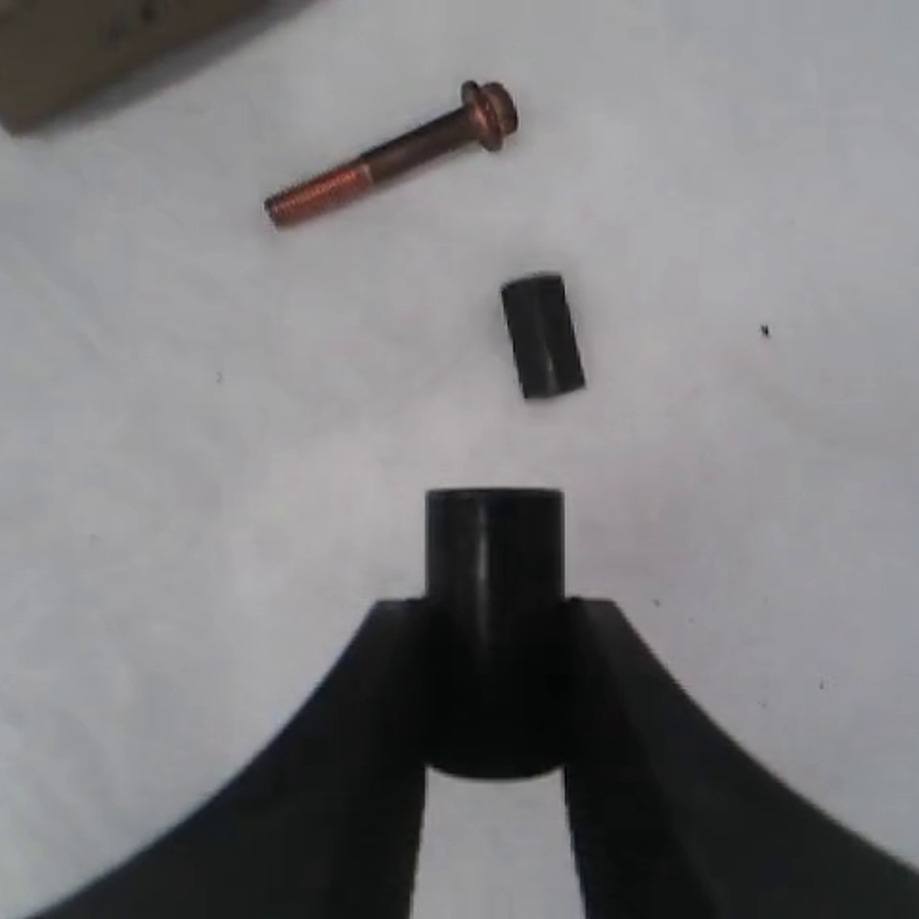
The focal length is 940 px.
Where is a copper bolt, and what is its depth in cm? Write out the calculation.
Location: (485, 119)
Opposite edges: (307, 219), (510, 100)
Span in pixels = sqrt((510 - 307)**2 + (219 - 100)**2) = 235 px
Real span ~ 6.6 cm
Depth = focal length * real span / span in pixels = 940 * 6.6 / 235 = 26.4 cm
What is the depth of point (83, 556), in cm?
24.8
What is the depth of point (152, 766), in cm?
24.7
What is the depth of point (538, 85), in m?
0.285
